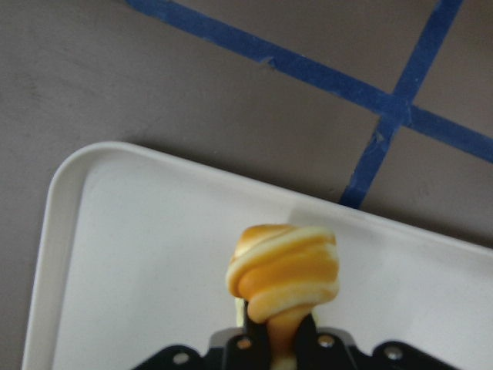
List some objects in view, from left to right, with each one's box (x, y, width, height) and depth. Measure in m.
white plastic tray: [22, 143, 471, 227], 0.183 m
blue tape: [127, 0, 276, 115], 0.160 m
blue tape: [339, 0, 123, 208], 0.152 m
blue tape: [405, 106, 88, 57], 0.160 m

